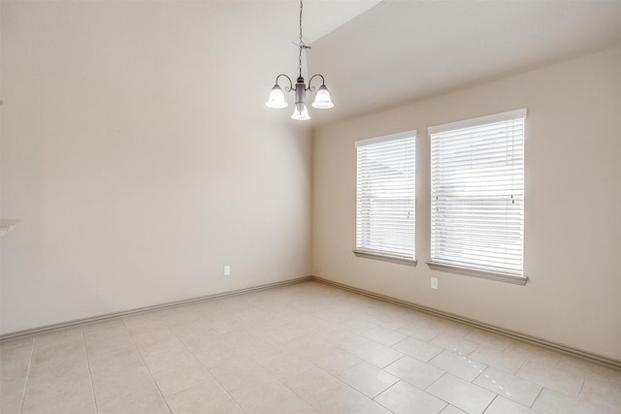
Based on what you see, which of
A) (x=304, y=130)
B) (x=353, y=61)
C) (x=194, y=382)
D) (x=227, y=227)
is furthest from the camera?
(x=304, y=130)

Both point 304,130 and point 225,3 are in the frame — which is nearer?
point 225,3

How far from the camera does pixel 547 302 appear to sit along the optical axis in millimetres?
2803

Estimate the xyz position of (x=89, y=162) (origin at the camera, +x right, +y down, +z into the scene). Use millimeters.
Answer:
(-2316, -468, 3293)

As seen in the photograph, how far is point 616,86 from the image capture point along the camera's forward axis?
8.08 feet

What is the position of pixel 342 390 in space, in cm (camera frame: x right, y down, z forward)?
(22, 126, 216)

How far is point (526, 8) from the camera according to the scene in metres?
2.42

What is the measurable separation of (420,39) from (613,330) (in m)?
2.94

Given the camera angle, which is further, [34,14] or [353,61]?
[353,61]

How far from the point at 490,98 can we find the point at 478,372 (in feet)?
8.32

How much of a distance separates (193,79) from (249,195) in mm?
1673

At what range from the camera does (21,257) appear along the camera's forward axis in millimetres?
2967

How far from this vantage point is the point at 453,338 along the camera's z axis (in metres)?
2.99

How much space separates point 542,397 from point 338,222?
124 inches

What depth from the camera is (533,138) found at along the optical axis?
2885mm

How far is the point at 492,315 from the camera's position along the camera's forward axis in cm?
313

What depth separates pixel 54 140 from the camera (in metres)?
3.10

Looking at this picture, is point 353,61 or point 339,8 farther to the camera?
point 353,61

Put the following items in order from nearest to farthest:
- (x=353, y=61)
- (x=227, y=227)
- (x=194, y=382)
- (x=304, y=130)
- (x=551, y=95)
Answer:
(x=194, y=382), (x=551, y=95), (x=353, y=61), (x=227, y=227), (x=304, y=130)

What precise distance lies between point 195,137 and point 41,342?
2.61m

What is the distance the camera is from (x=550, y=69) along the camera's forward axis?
9.14ft

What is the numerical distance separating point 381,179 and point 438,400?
2729 millimetres

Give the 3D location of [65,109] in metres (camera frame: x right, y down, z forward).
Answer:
(-2.47, -0.99, 3.16)
